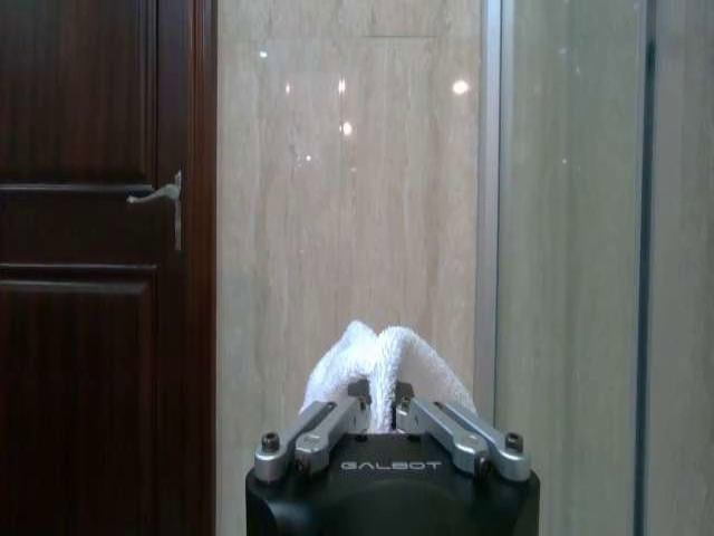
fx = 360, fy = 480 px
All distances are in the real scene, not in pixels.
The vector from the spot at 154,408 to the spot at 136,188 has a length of 15.1 inches.
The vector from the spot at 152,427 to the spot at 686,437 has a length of 36.6 inches.
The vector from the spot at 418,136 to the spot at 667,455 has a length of 20.9 inches.
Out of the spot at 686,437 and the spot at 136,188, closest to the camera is the spot at 686,437.
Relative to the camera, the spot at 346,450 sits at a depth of 5.3 inches.
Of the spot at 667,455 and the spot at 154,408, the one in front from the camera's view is the spot at 667,455.
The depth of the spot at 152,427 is 32.2 inches.
